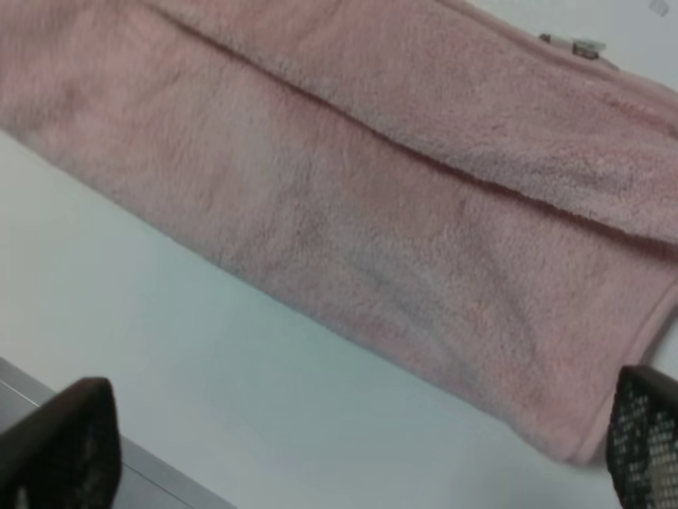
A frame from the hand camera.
Length of the straight line joining the spot at pixel (658,237) and the spot at pixel (391,146) (inches)?
Answer:
4.3 inches
Estimate the distance between the camera and the spot at pixel (391,146). Measure in inches.
Answer:
10.8 inches
What's the camera depth reading for the spot at pixel (125,323) (inches)?
Answer:
12.8 inches
Is the spot at pixel (658,237) more than 20 inches from where the picture was taken?
Answer:
no
Am I right that the spot at pixel (61,133) is closer to the camera than the spot at pixel (641,102), or not?
Answer:
no
How far does the camera sit from the spot at pixel (628,446) (inches)?
Answer:
4.1 inches
